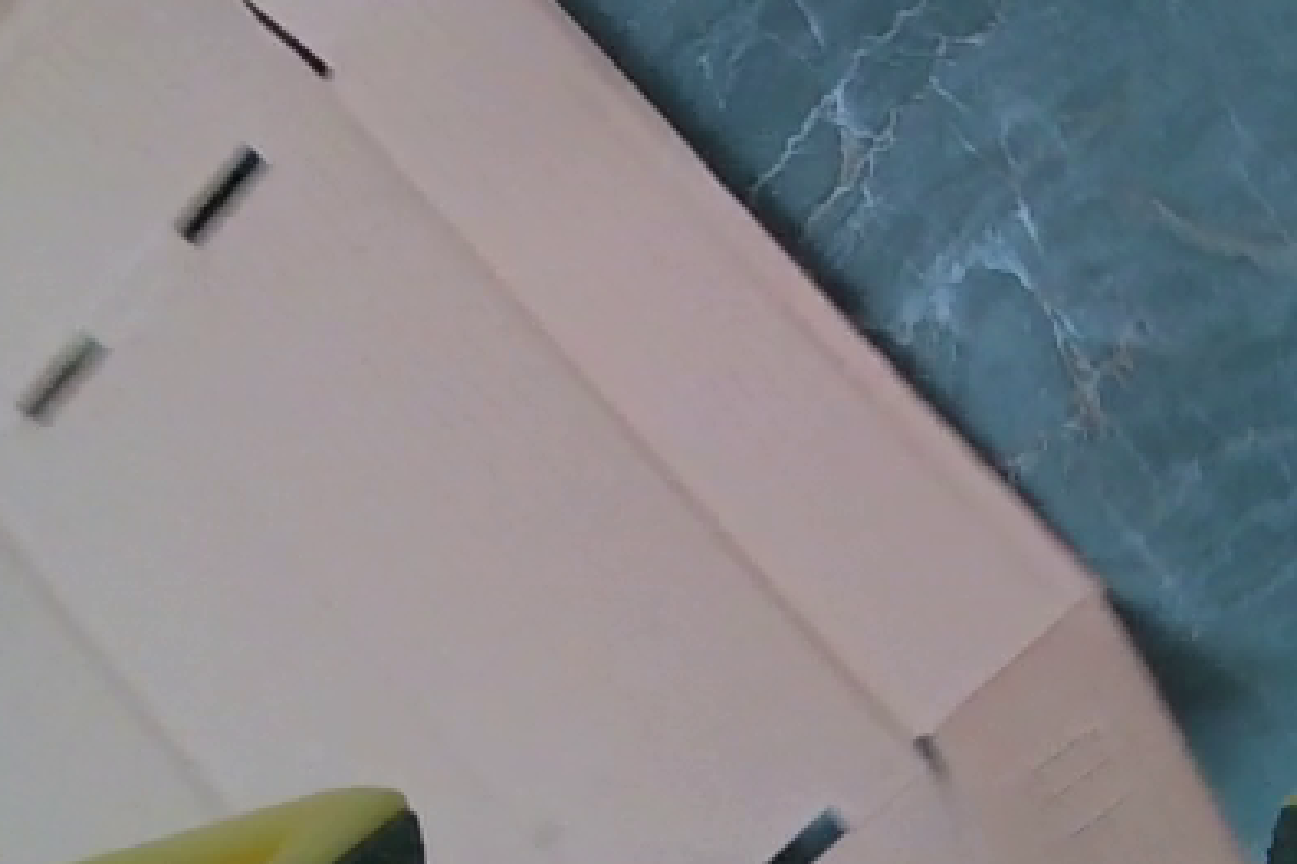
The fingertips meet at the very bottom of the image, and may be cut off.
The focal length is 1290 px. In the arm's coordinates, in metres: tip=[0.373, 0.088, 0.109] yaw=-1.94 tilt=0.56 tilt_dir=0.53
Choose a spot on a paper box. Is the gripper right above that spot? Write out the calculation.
Paper box: pixel (389, 425)
Spot straight below the gripper: (1140, 546)
Gap right in the picture ≈ -0.121 m
Gap up in the picture ≈ 0.011 m
Picture right, in the arm's axes = (cos(yaw), sin(yaw)) = (cos(-1.94), sin(-1.94)) = (-0.361, -0.933)
Picture up, in the arm's axes = (-sin(yaw), cos(yaw)) = (0.933, -0.361)
Move = gap right · picture right + gap up · picture up = -0.121 · (-0.361, -0.933) + 0.011 · (0.933, -0.361) = (0.054, 0.109) m
Target = tip + move = (0.373, 0.088) + (0.054, 0.109) = (0.427, 0.197) m
Distance to move = √(0.054² + 0.109²) = 0.122 m
Lined up (within 0.02 m)? 0.122 ≥ 0.02, so no
